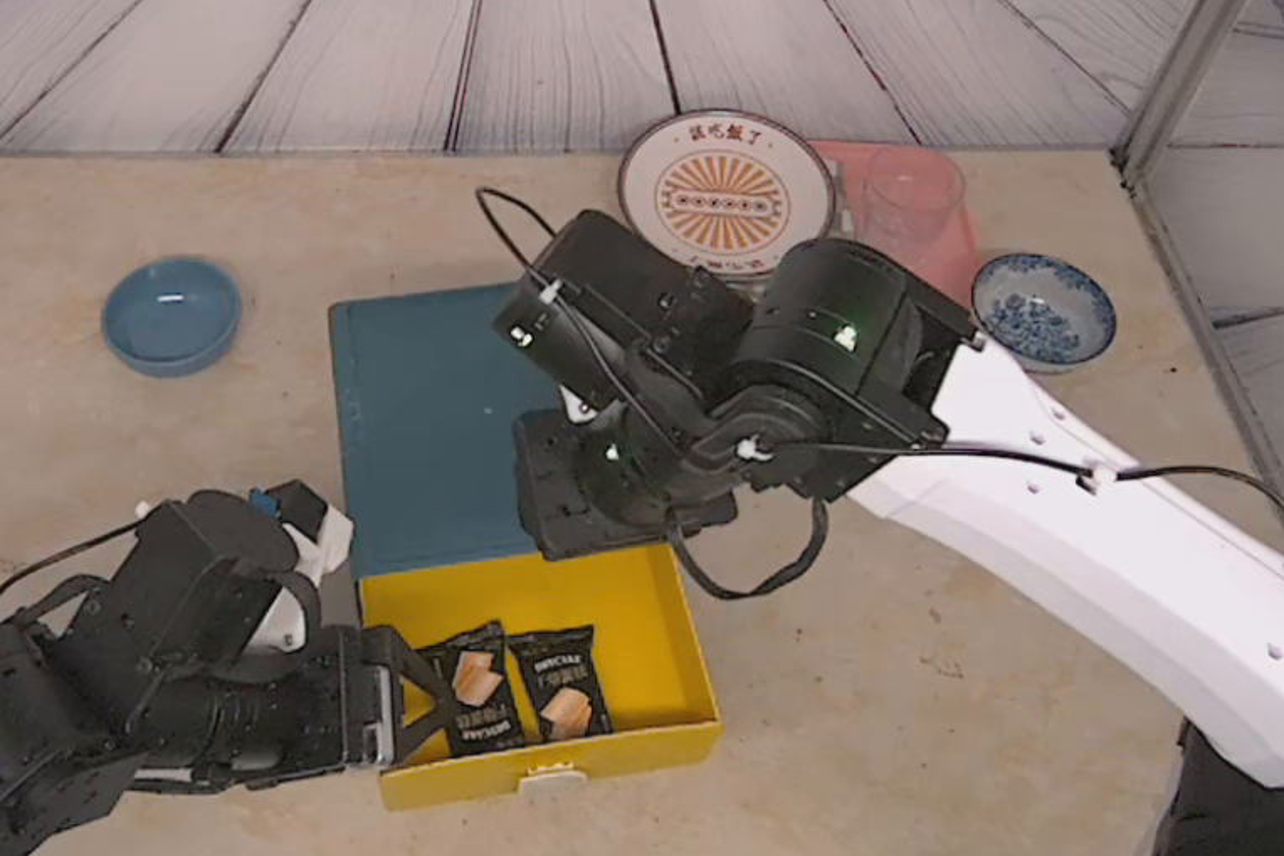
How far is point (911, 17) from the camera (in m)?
1.16
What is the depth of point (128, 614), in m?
0.53
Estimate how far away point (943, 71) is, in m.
1.21
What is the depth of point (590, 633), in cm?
75.9
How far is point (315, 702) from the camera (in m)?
0.61
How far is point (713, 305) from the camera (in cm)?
49.8
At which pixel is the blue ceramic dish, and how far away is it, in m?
(173, 315), 1.102 m
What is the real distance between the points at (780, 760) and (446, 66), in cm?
65.8
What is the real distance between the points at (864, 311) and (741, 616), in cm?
56.0
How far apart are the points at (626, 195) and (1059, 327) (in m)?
0.39
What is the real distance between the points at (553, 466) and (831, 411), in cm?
18.3
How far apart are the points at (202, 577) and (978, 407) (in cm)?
30.7
